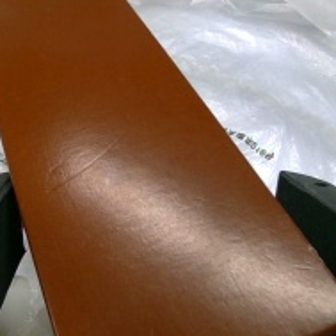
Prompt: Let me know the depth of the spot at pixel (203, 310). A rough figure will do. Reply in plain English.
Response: That's 66 millimetres.

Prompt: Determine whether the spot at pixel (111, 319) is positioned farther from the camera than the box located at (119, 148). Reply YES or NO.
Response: NO

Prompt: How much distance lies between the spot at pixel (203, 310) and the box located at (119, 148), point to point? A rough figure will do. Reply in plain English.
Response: About 38 millimetres apart.

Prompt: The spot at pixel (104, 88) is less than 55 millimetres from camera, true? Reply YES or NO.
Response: NO

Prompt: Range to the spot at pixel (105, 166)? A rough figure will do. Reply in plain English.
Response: 82 millimetres.

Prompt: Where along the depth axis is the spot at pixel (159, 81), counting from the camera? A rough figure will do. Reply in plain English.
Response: Maybe 97 millimetres.

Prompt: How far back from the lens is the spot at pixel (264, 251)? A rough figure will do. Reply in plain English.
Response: 73 millimetres.

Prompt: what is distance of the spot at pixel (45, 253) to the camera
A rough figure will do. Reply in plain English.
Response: I'd estimate 70 millimetres.

